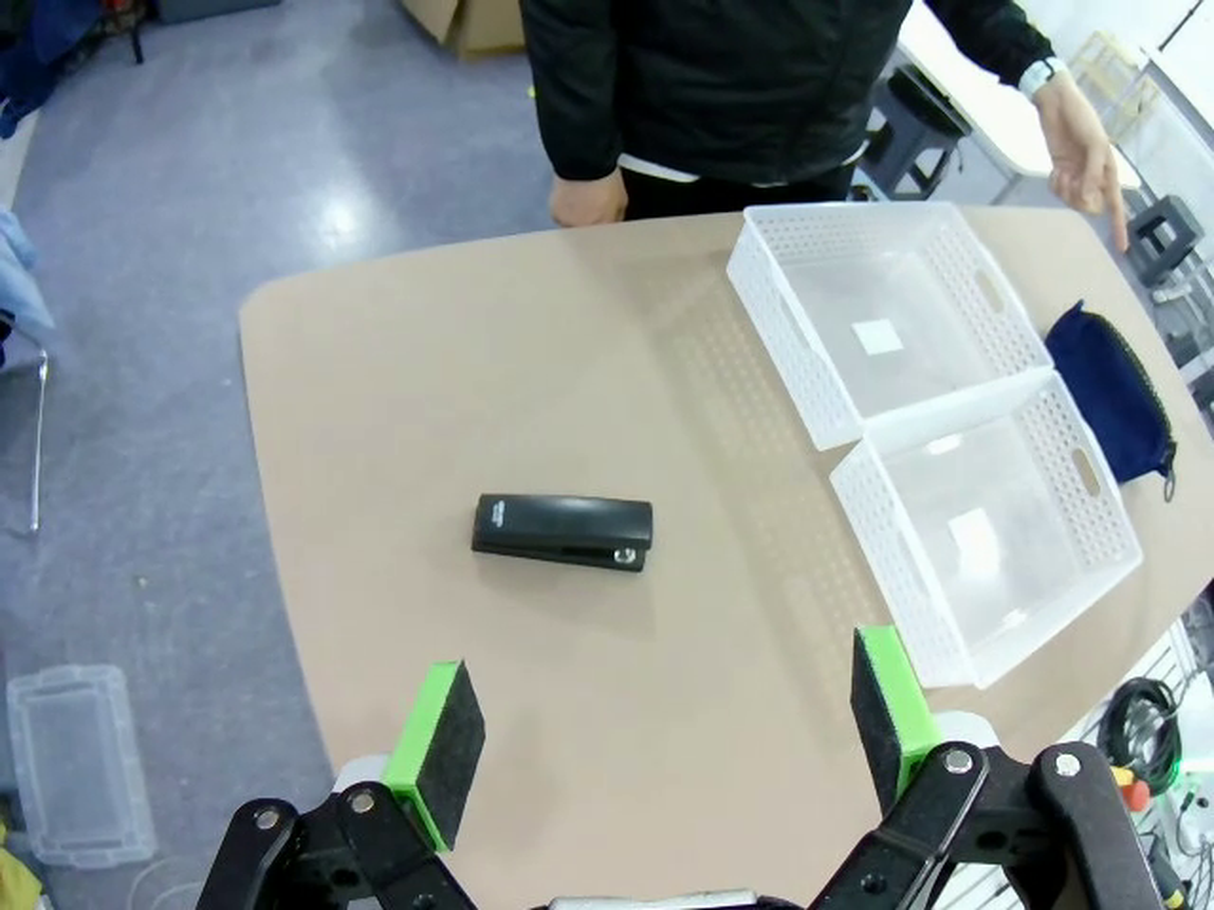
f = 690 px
Input: The black stapler — how long is it? [cm]
Output: I'd put the black stapler at 11.3 centimetres.
Input: Tell me which of the black stapler and the blue pouch is more distant from the lens.
Output: The blue pouch sits farther back.
